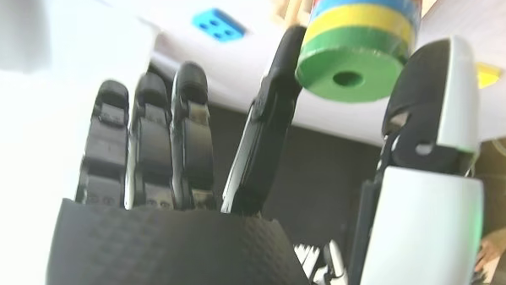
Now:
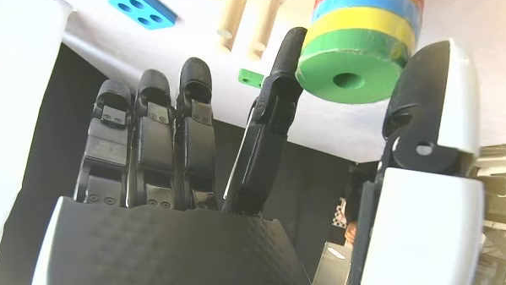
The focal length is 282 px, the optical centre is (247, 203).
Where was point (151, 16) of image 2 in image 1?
[225, 31]
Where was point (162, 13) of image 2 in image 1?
[234, 28]
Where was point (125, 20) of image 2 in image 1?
[204, 37]
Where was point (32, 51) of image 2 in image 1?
[130, 66]
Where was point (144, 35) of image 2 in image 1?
[215, 47]
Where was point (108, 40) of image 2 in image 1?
[184, 53]
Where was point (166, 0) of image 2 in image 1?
[238, 17]
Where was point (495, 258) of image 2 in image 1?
out of view
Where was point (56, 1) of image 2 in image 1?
[148, 25]
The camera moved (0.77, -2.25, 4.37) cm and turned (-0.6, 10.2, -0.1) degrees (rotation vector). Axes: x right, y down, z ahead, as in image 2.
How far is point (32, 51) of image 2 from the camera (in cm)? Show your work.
Match in image 1: (130, 66)
Lens distortion: too large to triangulate
Depth by eye ≈ 26.0 cm
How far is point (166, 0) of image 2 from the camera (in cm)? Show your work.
Match in image 1: (238, 17)
Lens distortion: too large to triangulate
Depth by eye ≈ 21.1 cm
